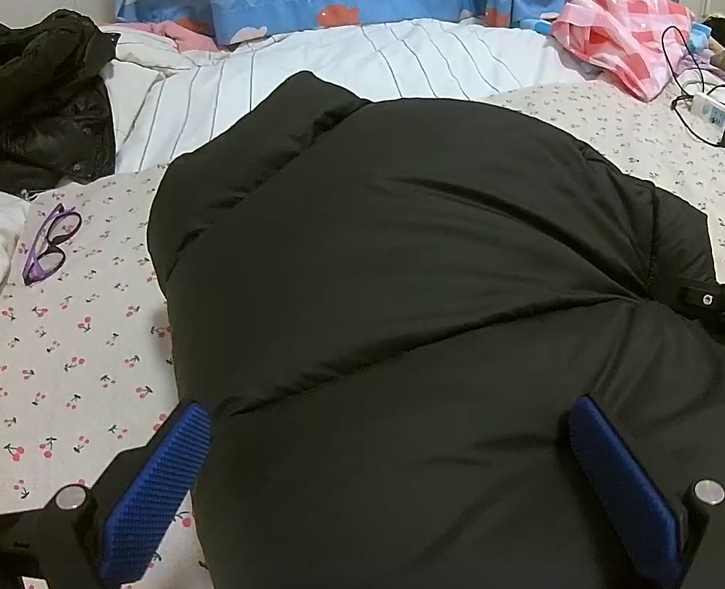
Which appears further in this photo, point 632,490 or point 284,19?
point 284,19

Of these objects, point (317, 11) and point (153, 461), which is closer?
point (153, 461)

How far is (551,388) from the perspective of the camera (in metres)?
0.121

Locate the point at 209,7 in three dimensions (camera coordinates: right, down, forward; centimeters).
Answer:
(-32.8, -59.5, 74.8)

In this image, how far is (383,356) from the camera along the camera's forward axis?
0.454 ft

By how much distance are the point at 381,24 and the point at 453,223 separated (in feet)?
2.760

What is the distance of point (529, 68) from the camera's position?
2.284 feet

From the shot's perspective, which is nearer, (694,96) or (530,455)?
(530,455)

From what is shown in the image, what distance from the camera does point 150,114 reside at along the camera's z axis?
600 mm

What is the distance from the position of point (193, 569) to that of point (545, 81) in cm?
83.7

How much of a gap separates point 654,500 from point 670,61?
37.95 inches

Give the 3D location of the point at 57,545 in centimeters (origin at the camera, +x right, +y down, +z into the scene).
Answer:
(-5.1, 4.2, 5.2)

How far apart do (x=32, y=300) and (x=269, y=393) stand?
383 mm

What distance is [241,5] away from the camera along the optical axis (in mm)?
755

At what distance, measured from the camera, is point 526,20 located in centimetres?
80.5

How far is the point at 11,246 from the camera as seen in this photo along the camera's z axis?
38.9cm

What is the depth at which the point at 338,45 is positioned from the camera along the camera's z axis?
2.326 feet
